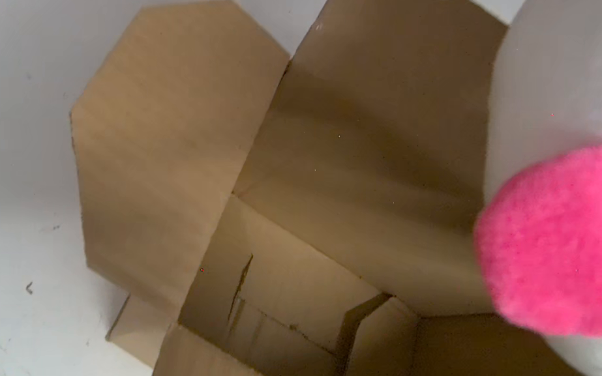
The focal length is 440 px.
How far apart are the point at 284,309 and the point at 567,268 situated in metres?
0.262

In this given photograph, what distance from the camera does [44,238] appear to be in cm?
27.0

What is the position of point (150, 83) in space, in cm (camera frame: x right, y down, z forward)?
(-5.6, -3.6, 15.5)

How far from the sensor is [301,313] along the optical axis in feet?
1.155

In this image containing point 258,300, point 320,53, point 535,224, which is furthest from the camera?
point 258,300

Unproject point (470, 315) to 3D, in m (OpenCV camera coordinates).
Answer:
(0.122, 0.089, 0.373)

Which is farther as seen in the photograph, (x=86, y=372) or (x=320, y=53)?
(x=86, y=372)

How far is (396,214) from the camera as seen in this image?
0.291 meters

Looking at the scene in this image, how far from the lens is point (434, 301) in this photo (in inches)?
14.80

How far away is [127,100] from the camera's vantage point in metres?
0.147

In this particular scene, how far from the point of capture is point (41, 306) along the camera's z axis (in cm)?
25.9

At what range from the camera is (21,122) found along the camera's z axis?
0.281 metres

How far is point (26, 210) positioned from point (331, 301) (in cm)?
24.1

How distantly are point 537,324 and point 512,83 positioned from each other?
5.2cm

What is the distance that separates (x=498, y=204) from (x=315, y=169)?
7.21 inches

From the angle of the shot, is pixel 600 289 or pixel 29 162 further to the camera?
pixel 29 162

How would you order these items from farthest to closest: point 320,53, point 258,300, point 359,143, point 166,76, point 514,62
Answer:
point 258,300 → point 359,143 → point 320,53 → point 166,76 → point 514,62

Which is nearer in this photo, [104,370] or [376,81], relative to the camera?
[376,81]

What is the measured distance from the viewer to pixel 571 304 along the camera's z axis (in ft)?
0.345

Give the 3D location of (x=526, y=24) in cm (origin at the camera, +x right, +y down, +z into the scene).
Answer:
(5.3, -3.8, 12.1)

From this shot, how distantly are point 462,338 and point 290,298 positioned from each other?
0.130m

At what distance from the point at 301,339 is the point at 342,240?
7.7cm

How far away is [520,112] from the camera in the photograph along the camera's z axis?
115 millimetres
